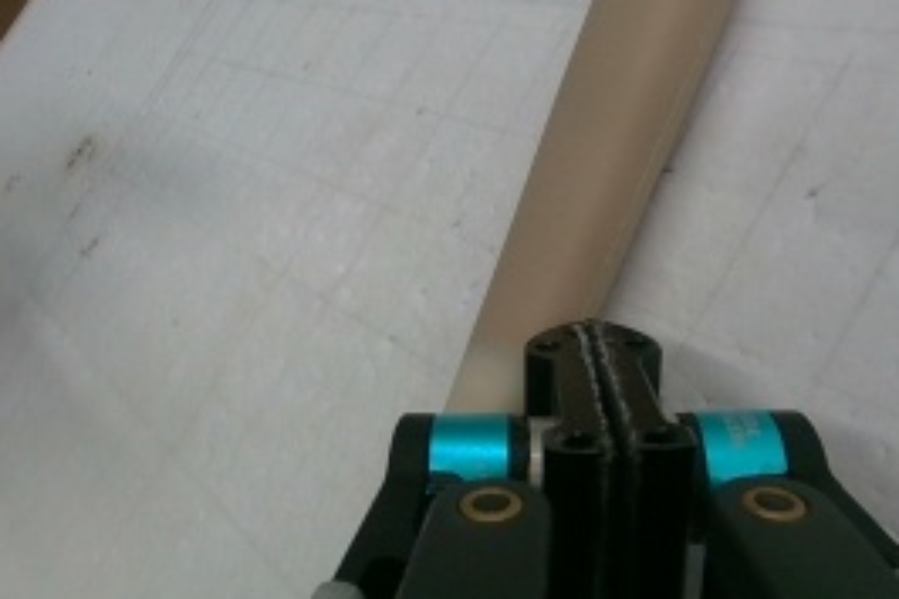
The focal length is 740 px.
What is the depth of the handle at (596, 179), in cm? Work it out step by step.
True span ≈ 1.7 cm
Opposite edges: (538, 156), (651, 201)
Apparent span = √((651 − 538)² + (201 − 156)²) = 122 px
Distance from the camera = focal length × true span / apparent span = 740 × 1.7 / 122 = 10.3 cm
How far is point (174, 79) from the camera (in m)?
0.245
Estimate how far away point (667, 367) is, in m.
0.109
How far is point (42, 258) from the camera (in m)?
0.248
